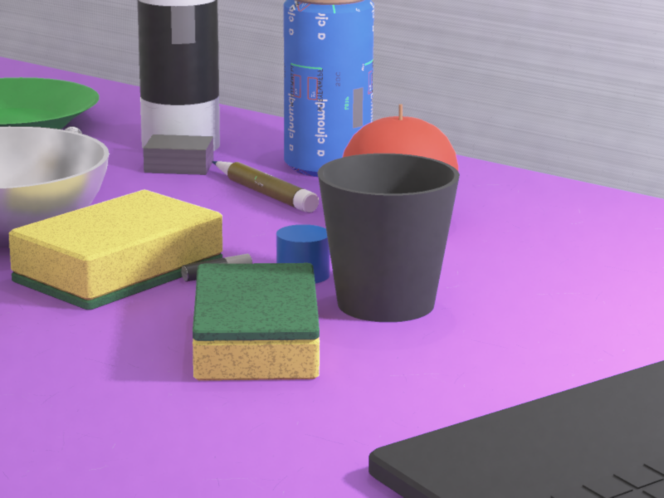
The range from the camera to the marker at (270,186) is 3.9 ft.
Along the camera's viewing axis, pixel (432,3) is 5.2 ft out.
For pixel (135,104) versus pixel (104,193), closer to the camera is pixel (104,193).
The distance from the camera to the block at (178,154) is 4.1 ft.
